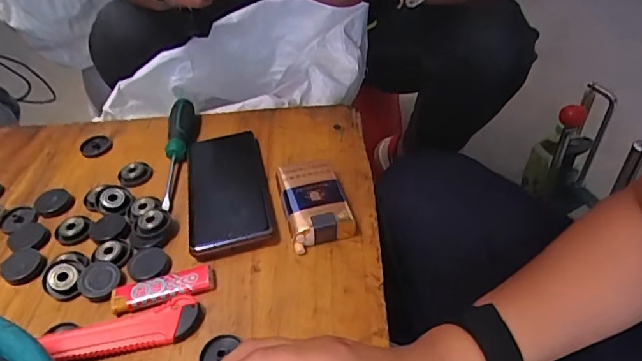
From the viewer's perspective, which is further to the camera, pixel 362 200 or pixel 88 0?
pixel 88 0

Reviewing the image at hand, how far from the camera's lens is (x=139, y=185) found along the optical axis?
0.51 metres

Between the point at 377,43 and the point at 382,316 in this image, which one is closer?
the point at 382,316

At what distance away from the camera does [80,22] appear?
86.7cm

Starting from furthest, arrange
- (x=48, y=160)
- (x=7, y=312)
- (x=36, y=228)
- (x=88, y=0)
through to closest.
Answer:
1. (x=88, y=0)
2. (x=48, y=160)
3. (x=36, y=228)
4. (x=7, y=312)

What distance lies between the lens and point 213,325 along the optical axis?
37.3cm

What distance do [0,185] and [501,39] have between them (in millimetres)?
643

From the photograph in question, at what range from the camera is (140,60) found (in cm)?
78.0

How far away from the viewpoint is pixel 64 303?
406 millimetres

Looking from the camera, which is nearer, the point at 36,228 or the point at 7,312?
the point at 7,312

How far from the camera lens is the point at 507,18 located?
65.4 cm

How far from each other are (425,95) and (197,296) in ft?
2.08

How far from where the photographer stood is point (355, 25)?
712mm

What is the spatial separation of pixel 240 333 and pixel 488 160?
1616mm

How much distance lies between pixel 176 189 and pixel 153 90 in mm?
330

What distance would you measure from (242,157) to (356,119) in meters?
0.14

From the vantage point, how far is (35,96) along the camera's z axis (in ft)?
3.92

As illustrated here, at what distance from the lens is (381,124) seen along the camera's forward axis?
107.0 centimetres

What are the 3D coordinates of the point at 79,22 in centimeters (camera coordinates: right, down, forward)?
(-42.7, -28.0, 86.5)

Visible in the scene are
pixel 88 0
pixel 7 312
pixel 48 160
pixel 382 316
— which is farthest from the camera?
pixel 88 0

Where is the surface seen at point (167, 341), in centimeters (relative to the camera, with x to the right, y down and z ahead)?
(-11.4, 11.9, 36.2)

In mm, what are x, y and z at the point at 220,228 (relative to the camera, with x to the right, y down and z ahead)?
(-88, 42, 426)

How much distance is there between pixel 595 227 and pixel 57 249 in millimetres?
447
